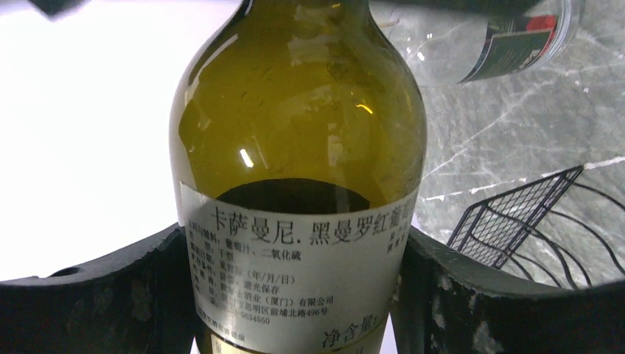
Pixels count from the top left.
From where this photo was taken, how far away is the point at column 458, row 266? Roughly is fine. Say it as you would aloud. Nine centimetres
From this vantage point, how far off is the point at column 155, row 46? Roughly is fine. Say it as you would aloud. Fifty-six centimetres
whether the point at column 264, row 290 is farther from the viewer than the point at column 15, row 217 No
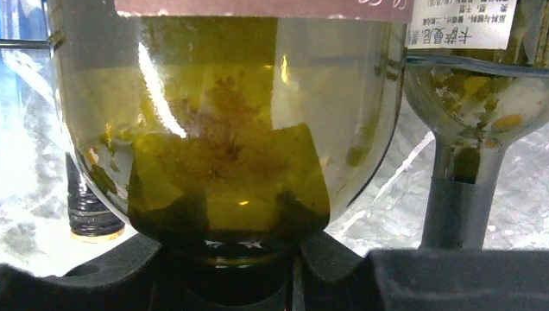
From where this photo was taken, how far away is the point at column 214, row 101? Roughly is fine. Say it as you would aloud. Seven centimetres
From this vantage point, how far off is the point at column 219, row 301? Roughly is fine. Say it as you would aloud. Nine centimetres
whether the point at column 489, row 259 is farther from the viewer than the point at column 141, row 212 No
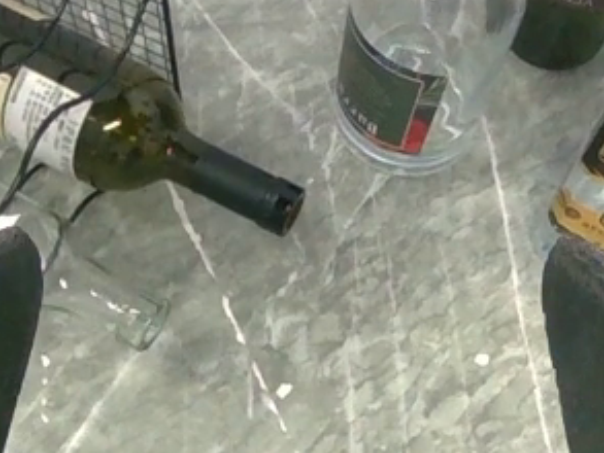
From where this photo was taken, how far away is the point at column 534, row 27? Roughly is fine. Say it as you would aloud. Fifty-six centimetres
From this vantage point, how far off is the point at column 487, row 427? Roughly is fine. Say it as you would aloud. Forty-nine centimetres
